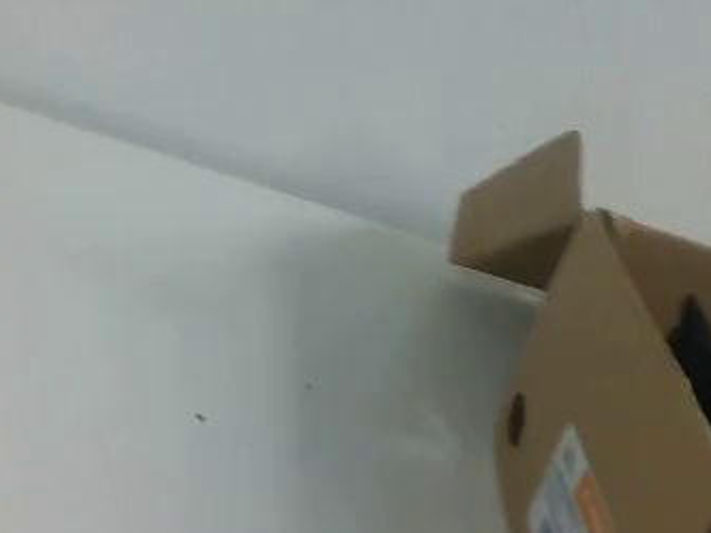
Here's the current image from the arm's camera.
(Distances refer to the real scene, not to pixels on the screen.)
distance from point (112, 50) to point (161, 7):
0.04 meters
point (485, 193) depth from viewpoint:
0.72 meters
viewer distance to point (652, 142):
0.82 meters
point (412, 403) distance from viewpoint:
0.63 meters
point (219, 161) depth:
0.82 meters
